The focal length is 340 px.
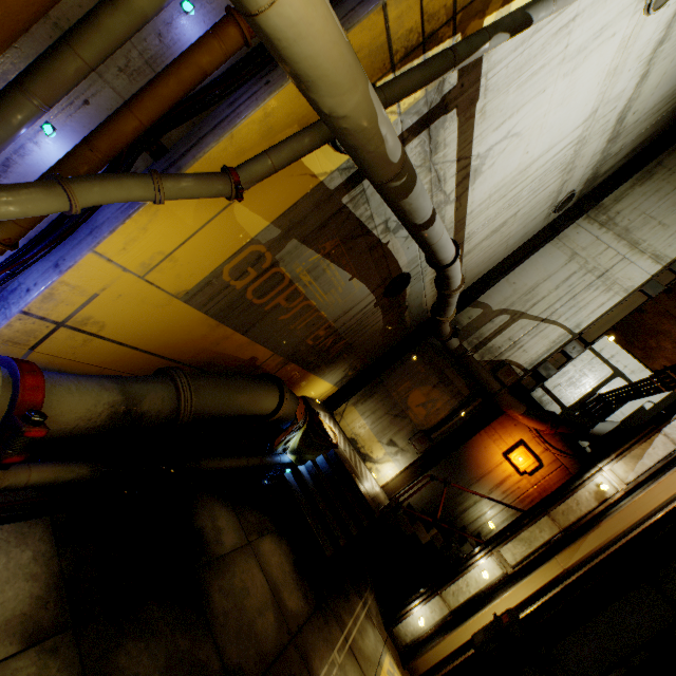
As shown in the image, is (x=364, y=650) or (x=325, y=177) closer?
(x=325, y=177)

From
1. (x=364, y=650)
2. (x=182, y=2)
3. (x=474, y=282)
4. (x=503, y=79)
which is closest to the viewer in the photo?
(x=182, y=2)

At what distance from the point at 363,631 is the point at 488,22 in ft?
34.4

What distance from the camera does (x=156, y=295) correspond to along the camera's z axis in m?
4.61

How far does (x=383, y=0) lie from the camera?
3480 millimetres

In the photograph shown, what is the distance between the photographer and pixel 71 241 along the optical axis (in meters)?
3.80

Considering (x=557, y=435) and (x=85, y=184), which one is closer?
(x=85, y=184)

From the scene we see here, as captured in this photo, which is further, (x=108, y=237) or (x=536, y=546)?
(x=536, y=546)

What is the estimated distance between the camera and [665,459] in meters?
7.10

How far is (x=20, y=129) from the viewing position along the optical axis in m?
2.71

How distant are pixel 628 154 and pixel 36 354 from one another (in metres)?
16.4

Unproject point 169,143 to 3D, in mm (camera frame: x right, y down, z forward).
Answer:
(-1866, -2159, 3744)

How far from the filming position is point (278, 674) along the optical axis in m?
4.52

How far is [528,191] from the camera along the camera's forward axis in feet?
29.2

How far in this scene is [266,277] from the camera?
18.4 feet

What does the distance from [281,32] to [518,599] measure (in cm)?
988

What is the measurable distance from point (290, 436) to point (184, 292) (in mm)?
5159

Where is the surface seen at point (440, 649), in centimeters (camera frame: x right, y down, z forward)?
(221, 667, 725)

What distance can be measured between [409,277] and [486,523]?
24.7ft

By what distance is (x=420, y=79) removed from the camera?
389cm

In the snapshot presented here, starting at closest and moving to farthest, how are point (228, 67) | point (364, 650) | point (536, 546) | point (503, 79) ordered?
point (228, 67) → point (503, 79) → point (364, 650) → point (536, 546)

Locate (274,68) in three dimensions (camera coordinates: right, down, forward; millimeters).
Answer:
(-693, -2927, 3666)

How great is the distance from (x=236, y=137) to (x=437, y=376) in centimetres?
972
